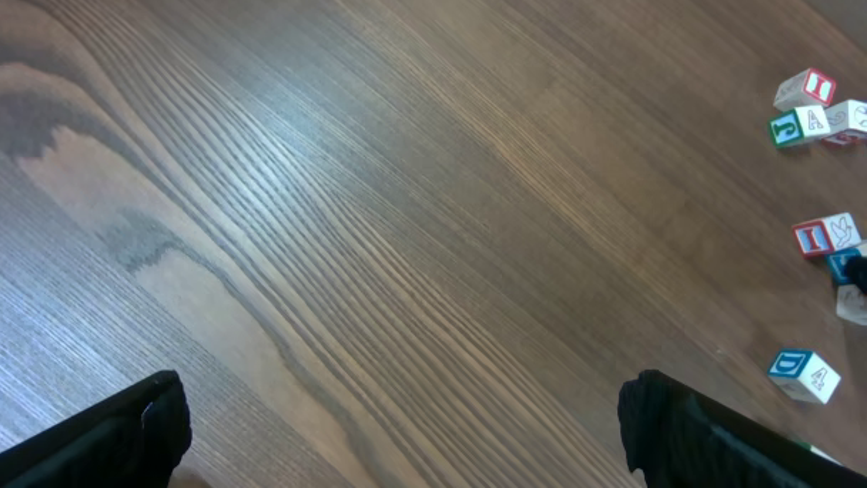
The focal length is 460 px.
In the gripper's forward direction, the gap from the tips to the bird cube @ column 802, row 374 measures 211 mm.
To center on the bird cube @ column 802, row 374, the arm must translate right.
